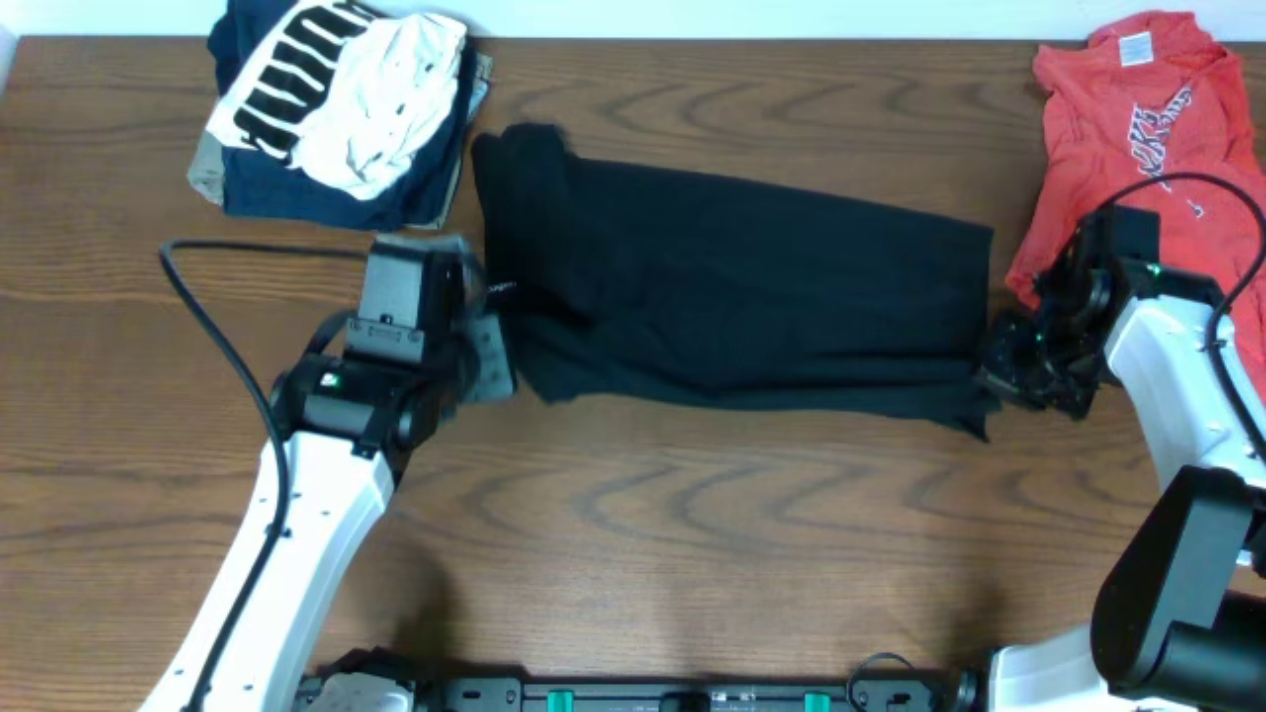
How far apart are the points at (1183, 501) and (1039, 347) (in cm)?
31.5
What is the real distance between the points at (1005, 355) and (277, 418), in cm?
58.9
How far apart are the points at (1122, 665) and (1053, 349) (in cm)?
31.4
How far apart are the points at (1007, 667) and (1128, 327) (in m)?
0.264
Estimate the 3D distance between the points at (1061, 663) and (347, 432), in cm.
47.1
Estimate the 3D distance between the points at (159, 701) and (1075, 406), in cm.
70.5
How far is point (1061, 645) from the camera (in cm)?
59.3
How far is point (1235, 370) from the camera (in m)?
0.531
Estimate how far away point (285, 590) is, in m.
0.445
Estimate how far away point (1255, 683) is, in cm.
44.3
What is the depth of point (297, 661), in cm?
45.6
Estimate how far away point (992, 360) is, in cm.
77.5
